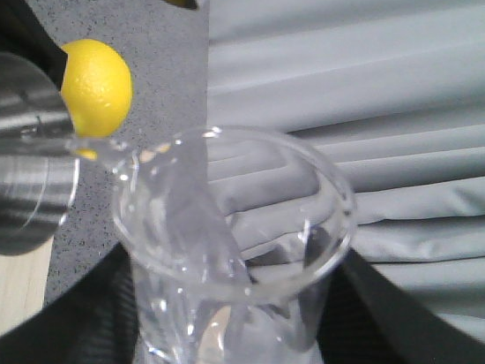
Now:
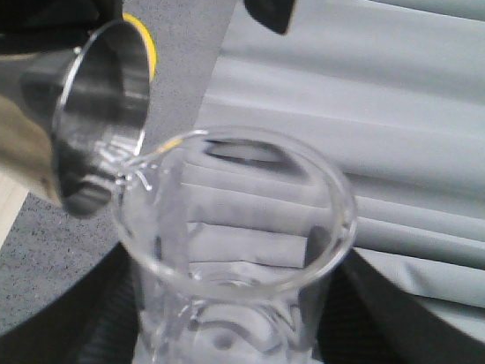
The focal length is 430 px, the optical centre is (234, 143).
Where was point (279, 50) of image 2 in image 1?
[266, 21]
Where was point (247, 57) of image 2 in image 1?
[237, 39]
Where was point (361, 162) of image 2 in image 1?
[380, 102]
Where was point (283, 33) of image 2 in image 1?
[193, 8]
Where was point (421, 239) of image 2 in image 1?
[462, 160]
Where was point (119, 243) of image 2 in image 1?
on the gripper
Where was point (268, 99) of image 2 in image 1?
[269, 72]
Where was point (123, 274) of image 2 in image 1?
on the gripper
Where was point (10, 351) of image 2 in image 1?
on the gripper
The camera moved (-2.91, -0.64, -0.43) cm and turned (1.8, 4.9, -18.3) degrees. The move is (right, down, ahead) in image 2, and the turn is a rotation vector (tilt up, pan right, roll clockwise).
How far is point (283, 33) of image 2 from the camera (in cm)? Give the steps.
In image 1: (193, 8)
Lens distortion: small
Without the rotation = (193, 8) rotated by (-1.8, -4.9, 18.3) degrees = (199, 10)
Disparity in x = 199 - 283 = -84 px
Pixels from centre = 199 - 234 = -35 px
Depth = (focal length · move right - pixels from centre · move ahead) / disparity = (430 · (-2.91) - (-35) · (-0.43)) / (-84) = (-1251.3 - 15.05) / (-84) = -1266.35 / (-84) = 15.1 cm
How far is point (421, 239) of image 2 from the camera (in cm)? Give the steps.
In image 1: (462, 160)
Lens distortion: small
Without the rotation = (462, 160) rotated by (-1.8, -4.9, 18.3) degrees = (400, 235)
Disparity in x = 400 - 421 = -21 px
Pixels from centre = 400 - 234 = 166 px
Depth = (focal length · move right - pixels from centre · move ahead) / disparity = (430 · (-2.91) - 166 · (-0.43)) / (-21) = (-1251.3 - (-71.38)) / (-21) = -1179.92 / (-21) = 56.2 cm
